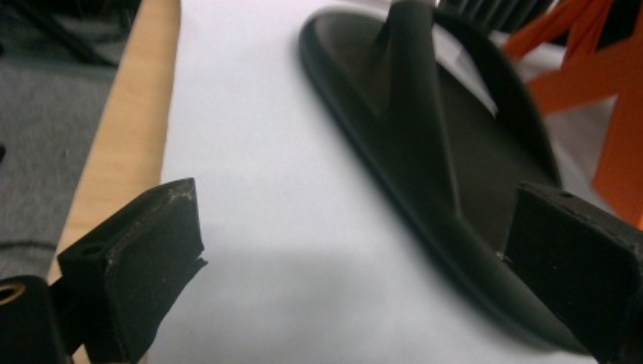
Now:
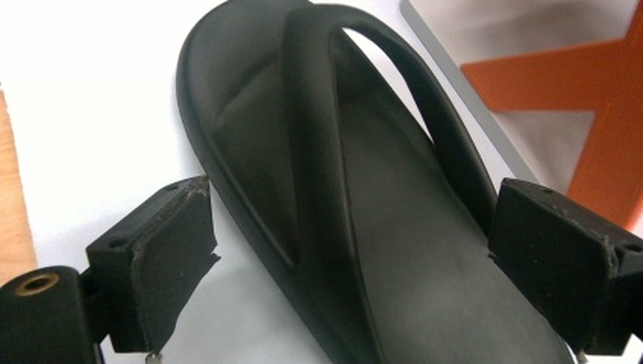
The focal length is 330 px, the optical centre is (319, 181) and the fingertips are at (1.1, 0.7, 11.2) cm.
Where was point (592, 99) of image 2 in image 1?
[613, 86]
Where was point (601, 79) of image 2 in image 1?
[620, 69]
